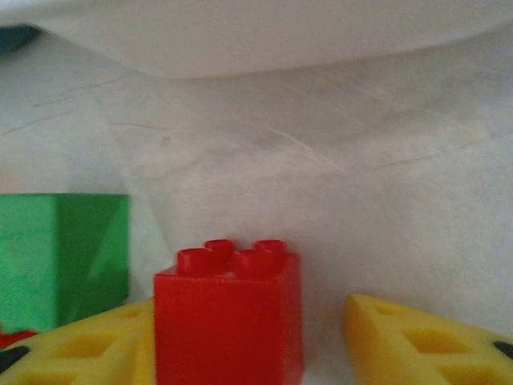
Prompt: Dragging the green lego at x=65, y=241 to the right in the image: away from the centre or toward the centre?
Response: Toward the centre

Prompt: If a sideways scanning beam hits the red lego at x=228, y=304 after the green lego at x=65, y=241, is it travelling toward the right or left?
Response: Right

